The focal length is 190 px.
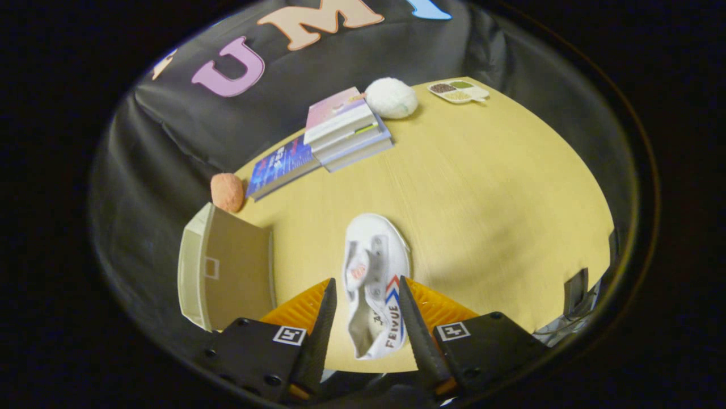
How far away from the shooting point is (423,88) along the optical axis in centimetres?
49.4

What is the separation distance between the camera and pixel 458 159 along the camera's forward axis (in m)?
0.316

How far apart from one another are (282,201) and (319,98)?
48.6 centimetres

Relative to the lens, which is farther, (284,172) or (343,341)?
(284,172)

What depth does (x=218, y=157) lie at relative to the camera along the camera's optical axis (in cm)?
65.6

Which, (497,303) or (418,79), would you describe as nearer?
(497,303)

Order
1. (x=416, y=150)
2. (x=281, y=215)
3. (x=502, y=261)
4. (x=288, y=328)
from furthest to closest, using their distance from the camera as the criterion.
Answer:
(x=281, y=215)
(x=416, y=150)
(x=502, y=261)
(x=288, y=328)

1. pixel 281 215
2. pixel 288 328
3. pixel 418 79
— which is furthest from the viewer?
pixel 418 79

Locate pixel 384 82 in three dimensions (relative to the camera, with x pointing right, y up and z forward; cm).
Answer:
(4.0, 35.3, 33.7)

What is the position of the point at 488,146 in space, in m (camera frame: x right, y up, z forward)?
(0.252, 0.155, 0.306)

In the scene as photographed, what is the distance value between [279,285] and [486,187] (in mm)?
444

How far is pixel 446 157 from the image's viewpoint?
328mm

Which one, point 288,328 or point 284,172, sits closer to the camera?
point 288,328

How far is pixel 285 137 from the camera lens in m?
0.703

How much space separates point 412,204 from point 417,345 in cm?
25.6

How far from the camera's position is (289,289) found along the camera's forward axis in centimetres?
31.0

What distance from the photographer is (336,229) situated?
1.098ft

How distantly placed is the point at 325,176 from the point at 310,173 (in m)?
0.057

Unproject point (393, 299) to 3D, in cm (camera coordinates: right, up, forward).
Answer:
(3.3, -12.7, 21.0)

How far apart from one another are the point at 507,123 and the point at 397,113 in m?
0.289

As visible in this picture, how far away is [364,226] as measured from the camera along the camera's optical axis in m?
0.278

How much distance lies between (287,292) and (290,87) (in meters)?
0.744

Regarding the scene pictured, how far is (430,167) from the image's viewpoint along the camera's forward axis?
32.7 centimetres
